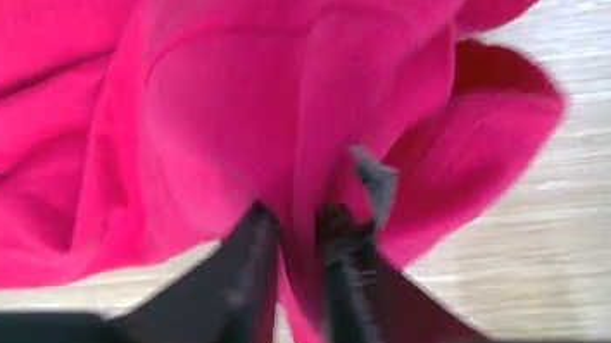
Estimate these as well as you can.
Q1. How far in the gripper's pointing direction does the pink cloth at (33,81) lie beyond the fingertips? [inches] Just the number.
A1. 5.6

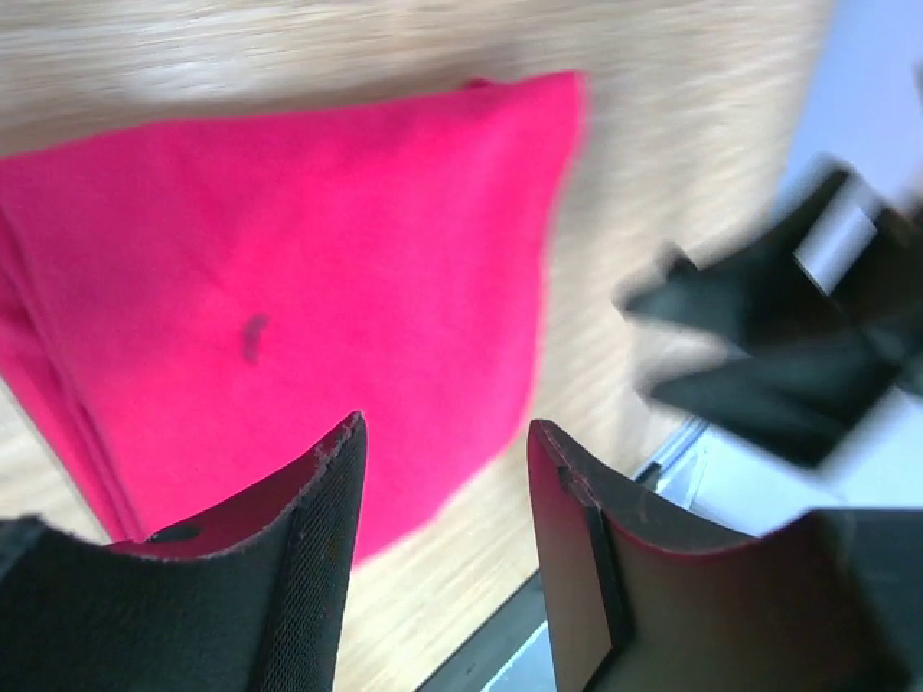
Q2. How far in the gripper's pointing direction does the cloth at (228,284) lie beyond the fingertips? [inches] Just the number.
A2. 1.9

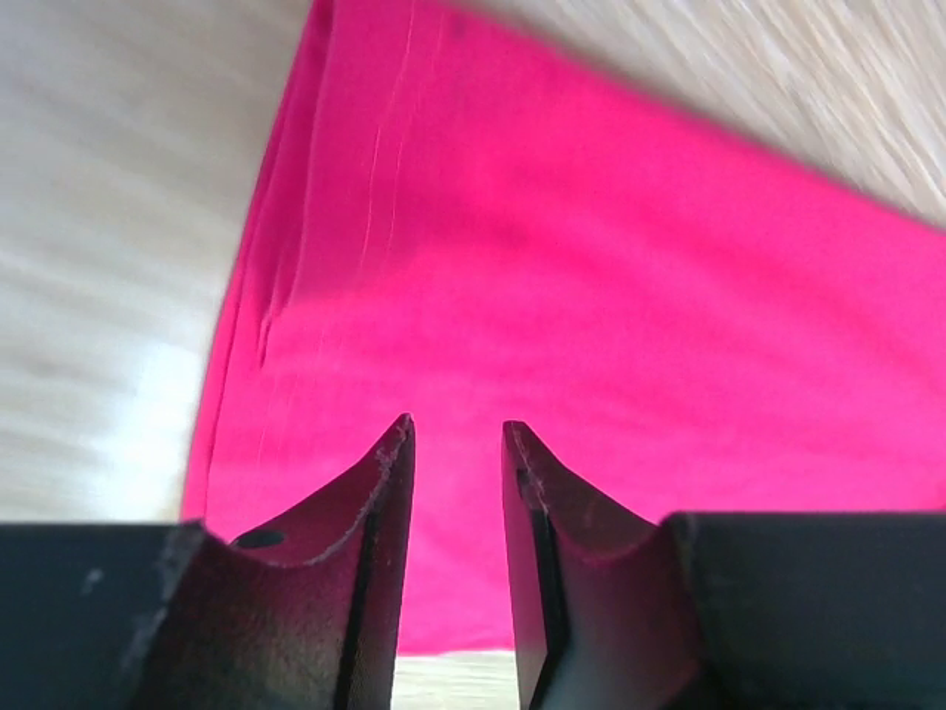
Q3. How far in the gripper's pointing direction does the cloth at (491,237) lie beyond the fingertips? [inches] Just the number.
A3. 2.1

